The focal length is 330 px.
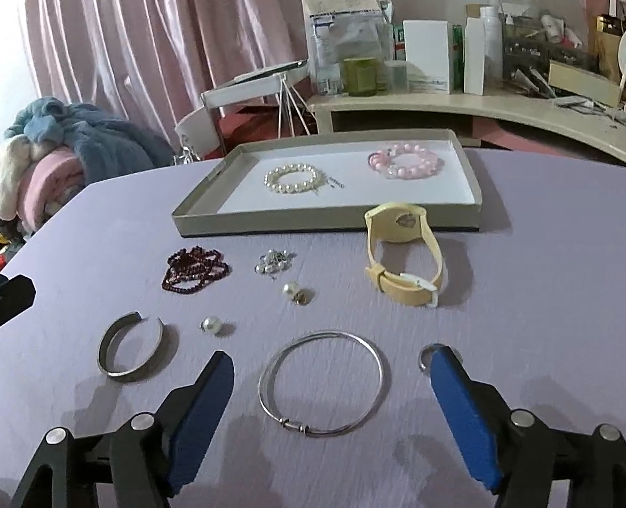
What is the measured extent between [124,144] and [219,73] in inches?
16.67

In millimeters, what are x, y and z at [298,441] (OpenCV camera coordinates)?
(-9, 98, 153)

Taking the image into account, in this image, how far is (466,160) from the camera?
1.003 feet

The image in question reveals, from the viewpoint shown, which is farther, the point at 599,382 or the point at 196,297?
the point at 196,297

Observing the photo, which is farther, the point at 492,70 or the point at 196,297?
the point at 492,70

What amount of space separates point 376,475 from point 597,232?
0.939ft

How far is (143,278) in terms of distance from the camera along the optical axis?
29.4 cm

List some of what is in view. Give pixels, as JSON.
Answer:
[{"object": "white pearl bracelet", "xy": [291, 179]}, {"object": "pink bead bracelet", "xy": [407, 162]}]

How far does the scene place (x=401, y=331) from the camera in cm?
19.6

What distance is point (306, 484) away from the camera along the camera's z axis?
133 millimetres

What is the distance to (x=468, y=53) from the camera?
609mm

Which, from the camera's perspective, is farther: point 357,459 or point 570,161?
point 570,161

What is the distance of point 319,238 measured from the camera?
11.32 inches

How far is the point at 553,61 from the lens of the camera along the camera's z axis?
0.603 m

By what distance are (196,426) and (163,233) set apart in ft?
1.044

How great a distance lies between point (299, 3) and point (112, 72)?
81.4 cm

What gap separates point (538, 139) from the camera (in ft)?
1.796

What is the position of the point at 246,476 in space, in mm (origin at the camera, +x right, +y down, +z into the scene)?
(-37, 115, 140)
